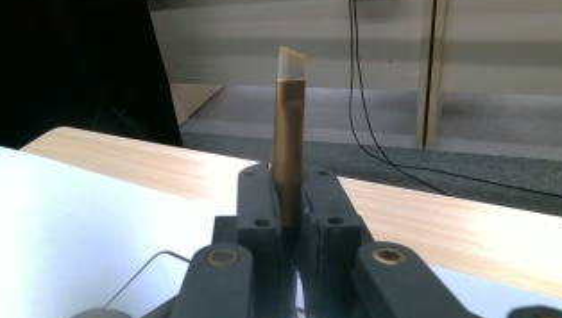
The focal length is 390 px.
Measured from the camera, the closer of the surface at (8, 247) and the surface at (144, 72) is the surface at (8, 247).
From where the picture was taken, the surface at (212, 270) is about 6.5 cm away.
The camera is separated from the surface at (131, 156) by 52.8 cm.
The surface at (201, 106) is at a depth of 217.4 cm.
